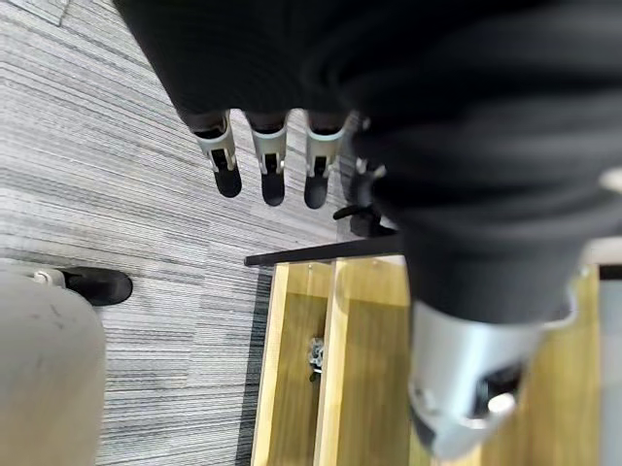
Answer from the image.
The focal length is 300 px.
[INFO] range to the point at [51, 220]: 20.2 in
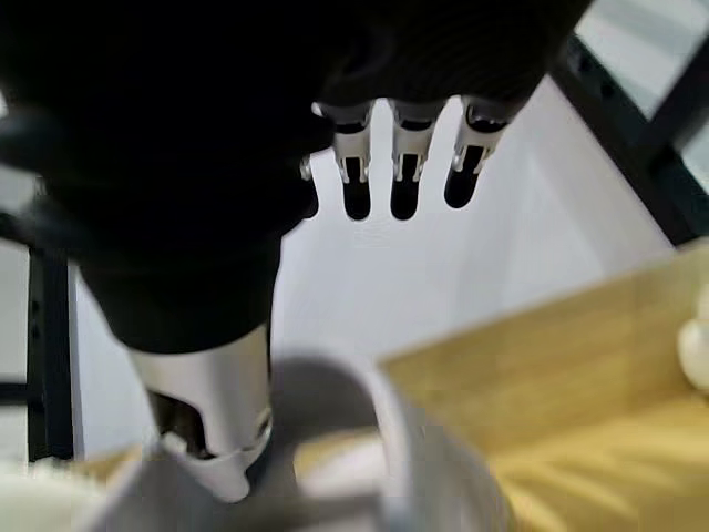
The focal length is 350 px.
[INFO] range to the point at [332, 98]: 2.9 in
